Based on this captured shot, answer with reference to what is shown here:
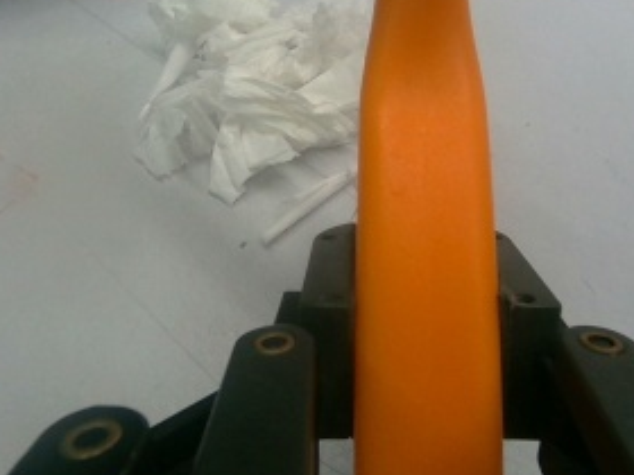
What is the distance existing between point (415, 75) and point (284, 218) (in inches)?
5.23

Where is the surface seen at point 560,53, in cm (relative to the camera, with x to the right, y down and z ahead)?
(12.8, -9.7, 24.6)

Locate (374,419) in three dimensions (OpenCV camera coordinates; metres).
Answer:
(0.009, 0.027, 0.072)

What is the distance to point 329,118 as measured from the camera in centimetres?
21.4

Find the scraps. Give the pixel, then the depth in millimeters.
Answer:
[247,91], 207 millimeters

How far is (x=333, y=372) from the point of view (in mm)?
77

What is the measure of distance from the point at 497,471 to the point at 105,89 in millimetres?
267

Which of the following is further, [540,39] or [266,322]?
[540,39]

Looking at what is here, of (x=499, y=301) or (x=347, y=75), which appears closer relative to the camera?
(x=499, y=301)

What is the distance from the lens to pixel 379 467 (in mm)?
70

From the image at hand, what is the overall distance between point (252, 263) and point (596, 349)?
0.153m

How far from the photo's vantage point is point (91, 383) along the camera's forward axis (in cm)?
18.8

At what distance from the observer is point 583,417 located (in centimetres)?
5.9

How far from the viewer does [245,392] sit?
0.063 meters

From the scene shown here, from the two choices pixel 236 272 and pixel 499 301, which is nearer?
pixel 499 301

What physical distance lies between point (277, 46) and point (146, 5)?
123mm

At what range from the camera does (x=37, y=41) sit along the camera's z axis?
0.968 feet

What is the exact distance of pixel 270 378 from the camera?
0.213ft
